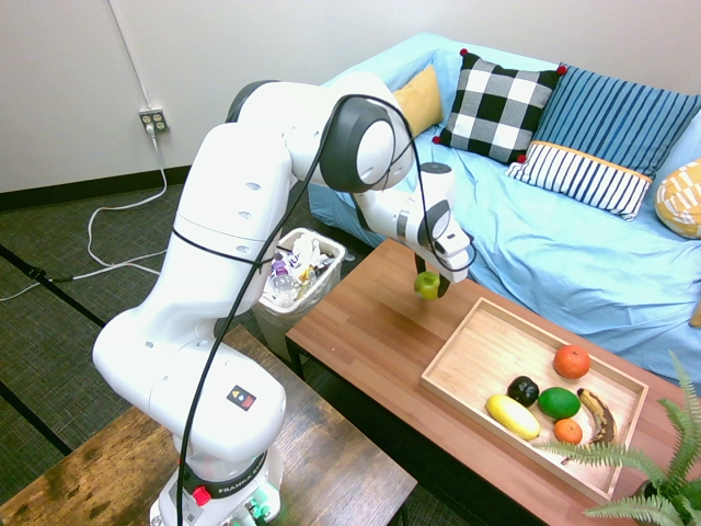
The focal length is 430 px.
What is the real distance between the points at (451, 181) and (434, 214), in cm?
10.1
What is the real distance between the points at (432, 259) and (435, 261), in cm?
1.2
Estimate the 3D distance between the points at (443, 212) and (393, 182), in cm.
21.0
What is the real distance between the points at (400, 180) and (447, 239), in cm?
30.8
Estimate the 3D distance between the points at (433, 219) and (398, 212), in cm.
7.1
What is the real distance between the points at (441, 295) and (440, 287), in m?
0.033
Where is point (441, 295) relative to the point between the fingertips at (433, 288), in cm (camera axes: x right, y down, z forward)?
1.5, 1.4, -3.7
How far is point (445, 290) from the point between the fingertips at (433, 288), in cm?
4.9
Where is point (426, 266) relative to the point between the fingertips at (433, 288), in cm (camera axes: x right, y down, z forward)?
-1.8, -5.6, -0.7
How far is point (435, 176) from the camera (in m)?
0.855
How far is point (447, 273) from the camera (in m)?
0.974
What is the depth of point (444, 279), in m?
1.020
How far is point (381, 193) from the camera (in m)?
0.876
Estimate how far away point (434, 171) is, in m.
0.860
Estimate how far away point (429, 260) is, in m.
1.022
